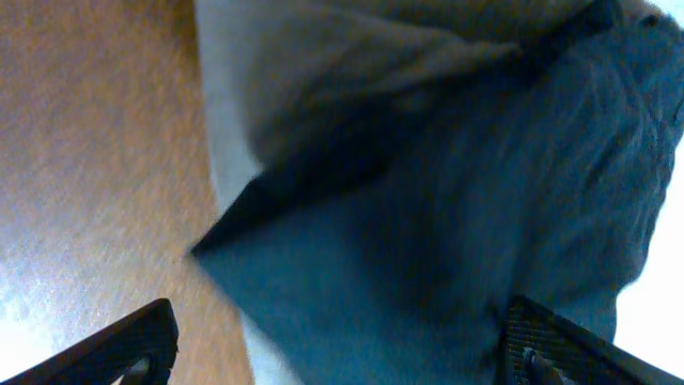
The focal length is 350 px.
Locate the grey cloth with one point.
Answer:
(353, 75)

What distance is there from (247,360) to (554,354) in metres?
0.18

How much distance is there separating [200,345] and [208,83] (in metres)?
0.13

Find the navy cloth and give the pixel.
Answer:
(449, 235)

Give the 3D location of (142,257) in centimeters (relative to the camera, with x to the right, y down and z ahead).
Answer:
(-8.3, 2.6, 14.3)

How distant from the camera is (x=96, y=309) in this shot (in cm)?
14.0

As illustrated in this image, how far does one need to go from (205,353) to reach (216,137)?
0.12 m

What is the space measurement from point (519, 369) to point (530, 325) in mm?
15

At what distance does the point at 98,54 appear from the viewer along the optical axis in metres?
0.11

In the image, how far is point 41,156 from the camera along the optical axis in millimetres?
110

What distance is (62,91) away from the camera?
10.7 cm

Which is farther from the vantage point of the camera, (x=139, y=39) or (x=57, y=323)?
(x=57, y=323)

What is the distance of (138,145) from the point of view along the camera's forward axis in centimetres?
12.5

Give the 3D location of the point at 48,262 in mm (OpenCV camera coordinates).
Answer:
(-105, 25, 123)

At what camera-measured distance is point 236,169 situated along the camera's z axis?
14.5 centimetres

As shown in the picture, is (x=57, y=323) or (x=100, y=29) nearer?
(x=100, y=29)

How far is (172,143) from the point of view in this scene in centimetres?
13.2

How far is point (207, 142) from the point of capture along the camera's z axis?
0.14 meters
